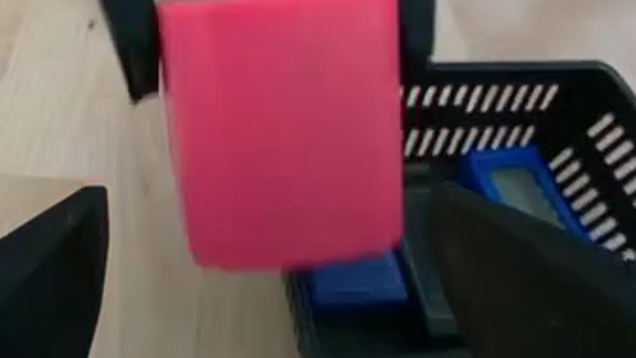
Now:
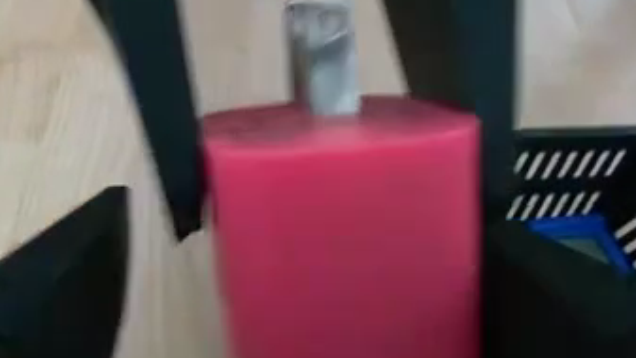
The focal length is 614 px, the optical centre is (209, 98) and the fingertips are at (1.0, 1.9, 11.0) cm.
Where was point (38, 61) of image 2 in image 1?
[0, 3]
